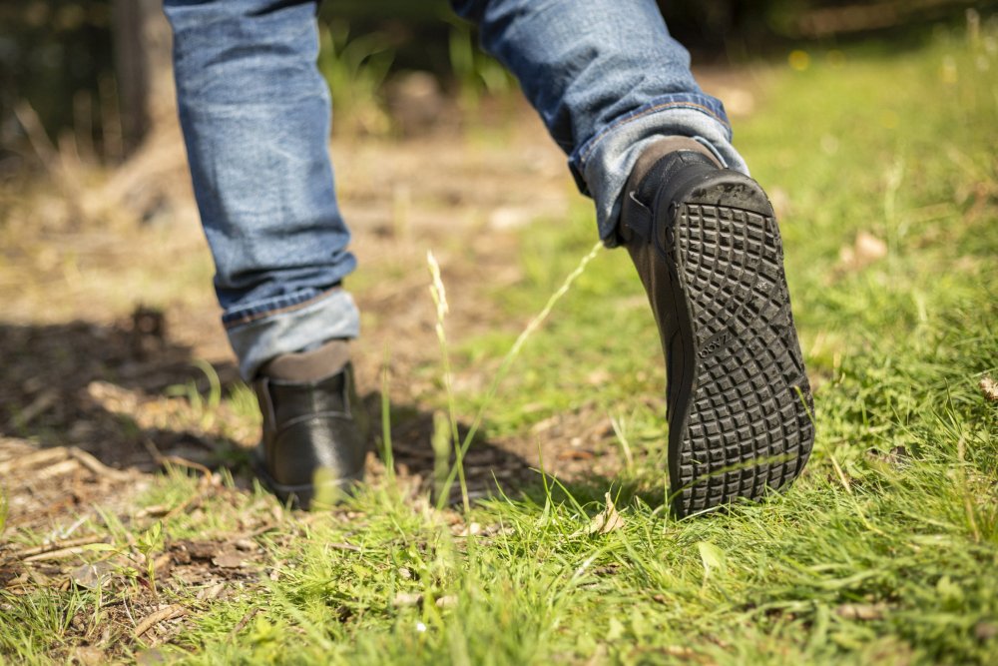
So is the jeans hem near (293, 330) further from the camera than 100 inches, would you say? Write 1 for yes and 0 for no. 0
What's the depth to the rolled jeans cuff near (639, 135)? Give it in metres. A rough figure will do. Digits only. 0.97
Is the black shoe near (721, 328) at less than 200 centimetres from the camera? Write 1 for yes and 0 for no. 1
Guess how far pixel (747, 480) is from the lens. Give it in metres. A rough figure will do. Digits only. 0.93
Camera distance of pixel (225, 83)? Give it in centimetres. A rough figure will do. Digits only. 108
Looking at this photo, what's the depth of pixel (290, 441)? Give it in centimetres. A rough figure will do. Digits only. 112
